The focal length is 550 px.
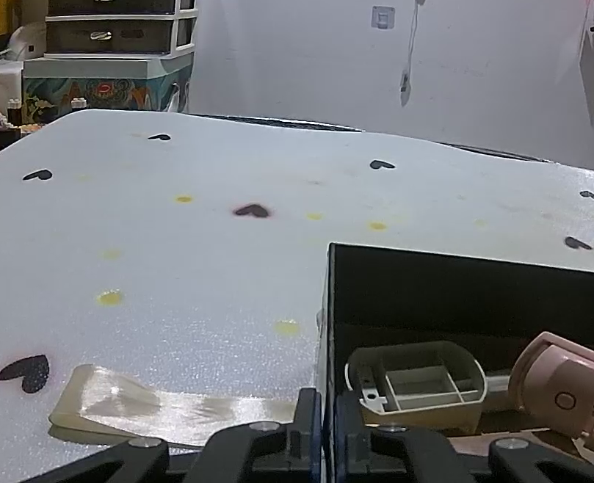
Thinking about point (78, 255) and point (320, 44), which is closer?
point (78, 255)

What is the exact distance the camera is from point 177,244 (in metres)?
0.382

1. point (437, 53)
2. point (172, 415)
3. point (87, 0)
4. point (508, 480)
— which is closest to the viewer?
point (508, 480)

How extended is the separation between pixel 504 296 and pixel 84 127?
0.550 metres

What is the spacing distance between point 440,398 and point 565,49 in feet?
4.250

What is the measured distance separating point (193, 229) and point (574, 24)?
122.1 cm

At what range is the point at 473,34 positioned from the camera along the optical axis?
124.6cm

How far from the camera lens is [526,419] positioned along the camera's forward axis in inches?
9.00

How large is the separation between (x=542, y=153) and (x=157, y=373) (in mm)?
1325

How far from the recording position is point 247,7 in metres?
1.295

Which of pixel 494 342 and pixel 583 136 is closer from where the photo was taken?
pixel 494 342

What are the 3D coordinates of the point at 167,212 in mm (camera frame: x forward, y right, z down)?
(427, -102, -23)

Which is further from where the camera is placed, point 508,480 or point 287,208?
point 287,208

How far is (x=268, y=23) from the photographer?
1.309 m

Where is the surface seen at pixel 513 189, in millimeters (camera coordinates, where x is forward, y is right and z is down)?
(561, 233, -58)

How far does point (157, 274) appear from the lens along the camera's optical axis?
0.344m

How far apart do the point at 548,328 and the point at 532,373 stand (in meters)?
0.050

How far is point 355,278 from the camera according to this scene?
0.253 meters

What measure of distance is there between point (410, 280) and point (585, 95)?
4.228 ft

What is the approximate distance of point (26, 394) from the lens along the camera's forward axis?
0.233 m

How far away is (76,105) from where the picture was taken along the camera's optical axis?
1109 mm

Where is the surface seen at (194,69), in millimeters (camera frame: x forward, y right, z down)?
(1369, -269, -450)

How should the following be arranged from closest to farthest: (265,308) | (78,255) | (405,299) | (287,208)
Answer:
(405,299) < (265,308) < (78,255) < (287,208)
